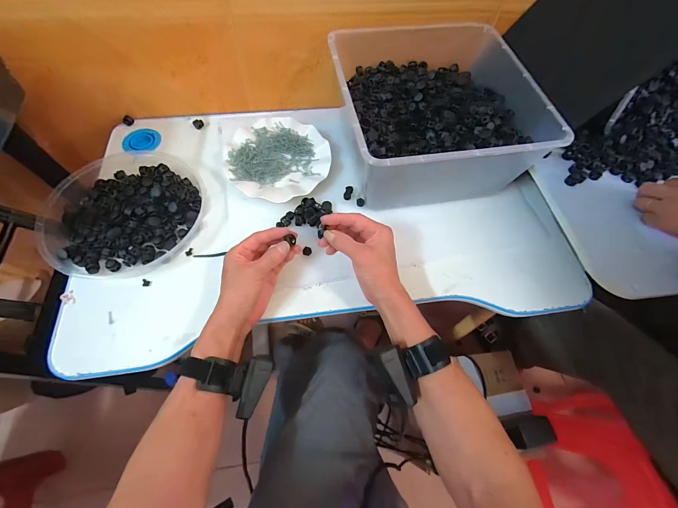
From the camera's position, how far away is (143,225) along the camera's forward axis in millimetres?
457

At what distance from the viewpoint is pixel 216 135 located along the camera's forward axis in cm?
58.5

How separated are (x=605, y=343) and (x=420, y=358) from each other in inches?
17.97

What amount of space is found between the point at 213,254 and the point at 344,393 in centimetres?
28.9

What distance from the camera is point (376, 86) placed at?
20.02 inches

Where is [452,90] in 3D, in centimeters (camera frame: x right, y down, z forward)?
(20.1, -28.9, 51.9)

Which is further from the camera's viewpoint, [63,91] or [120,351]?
[63,91]

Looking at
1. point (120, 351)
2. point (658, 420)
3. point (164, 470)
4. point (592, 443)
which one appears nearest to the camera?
point (164, 470)

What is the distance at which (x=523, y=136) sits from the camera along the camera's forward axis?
18.62 inches

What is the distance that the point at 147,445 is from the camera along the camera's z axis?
0.285 m

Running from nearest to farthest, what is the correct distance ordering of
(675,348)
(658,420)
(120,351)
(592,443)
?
(120,351), (658,420), (675,348), (592,443)

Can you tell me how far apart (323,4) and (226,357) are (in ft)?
1.859

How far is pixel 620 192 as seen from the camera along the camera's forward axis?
476 millimetres

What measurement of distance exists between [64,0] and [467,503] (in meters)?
0.839

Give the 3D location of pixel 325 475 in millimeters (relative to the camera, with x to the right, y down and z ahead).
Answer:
(-16, 265, 352)

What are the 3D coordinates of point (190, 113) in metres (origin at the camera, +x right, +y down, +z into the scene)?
(-0.307, -0.290, 0.606)

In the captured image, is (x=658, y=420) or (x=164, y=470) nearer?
(x=164, y=470)

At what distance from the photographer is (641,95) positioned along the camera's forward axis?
1.615 ft

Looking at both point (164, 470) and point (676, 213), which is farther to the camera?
point (676, 213)

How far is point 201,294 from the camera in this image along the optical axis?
0.431 metres

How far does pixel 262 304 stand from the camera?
1.312 feet

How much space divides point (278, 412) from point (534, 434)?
0.564 metres

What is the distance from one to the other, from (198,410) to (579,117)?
63.5cm
